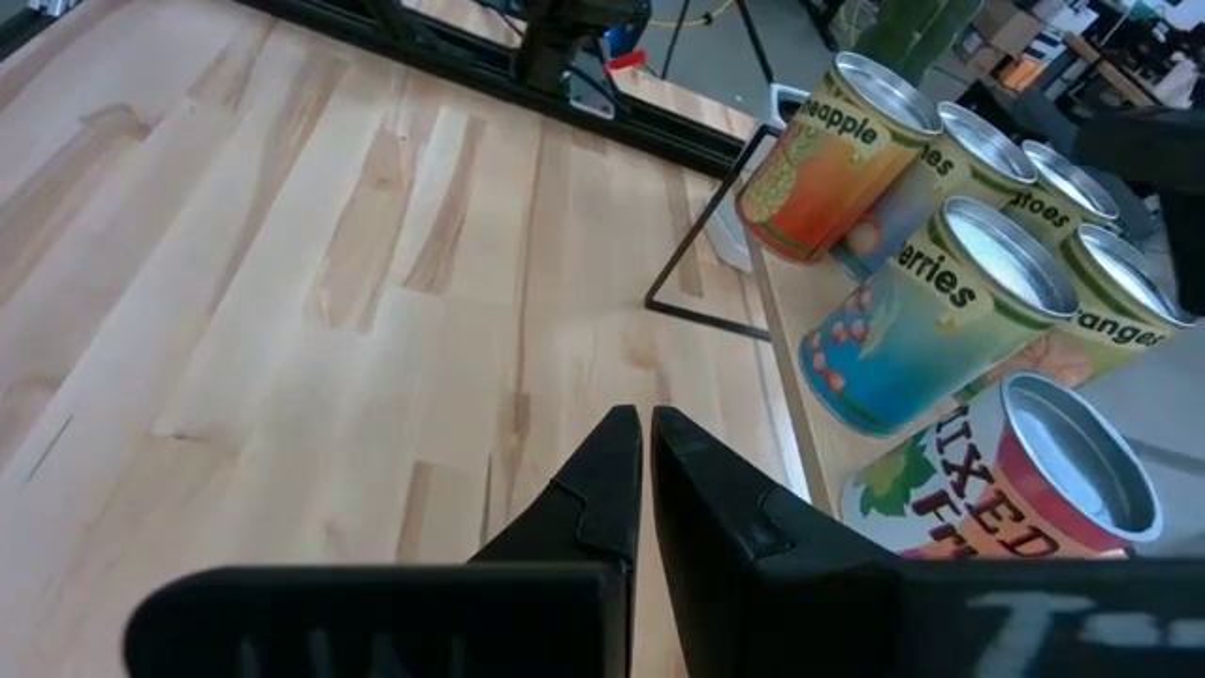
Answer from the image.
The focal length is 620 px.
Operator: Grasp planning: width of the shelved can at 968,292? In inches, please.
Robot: 2.3 in
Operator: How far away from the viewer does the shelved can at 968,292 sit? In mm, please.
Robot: 239 mm
